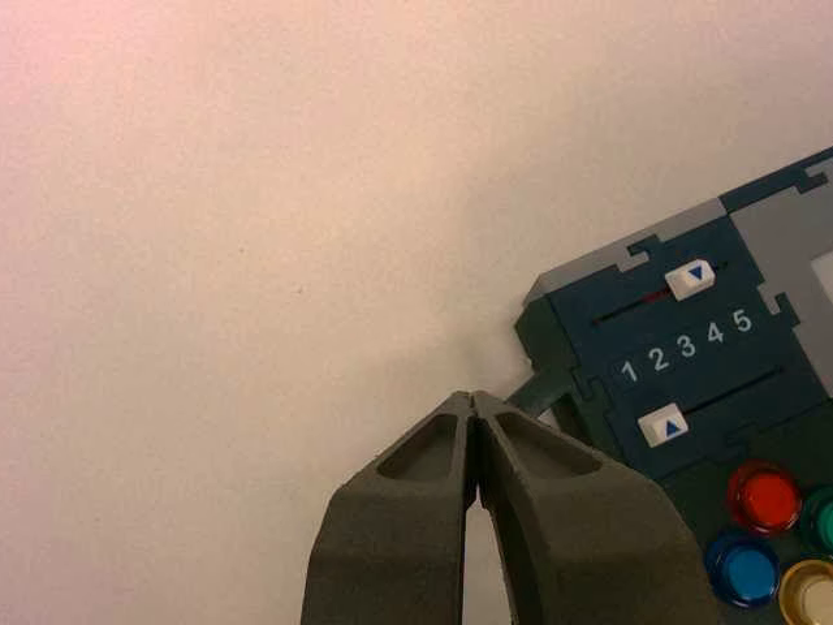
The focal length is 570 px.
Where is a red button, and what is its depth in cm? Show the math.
Pixel: (763, 494)
Edge pixels: (764, 461), (764, 534)
Size in the image = 534 − 461 = 73 px
Actual size ≈ 3.2 cm
Distance = focal length × actual size ÷ size in the image = 570 × 3.2 ÷ 73 = 25.0 cm
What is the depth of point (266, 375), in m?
0.367
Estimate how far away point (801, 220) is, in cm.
27.7
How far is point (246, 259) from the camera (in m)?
0.380
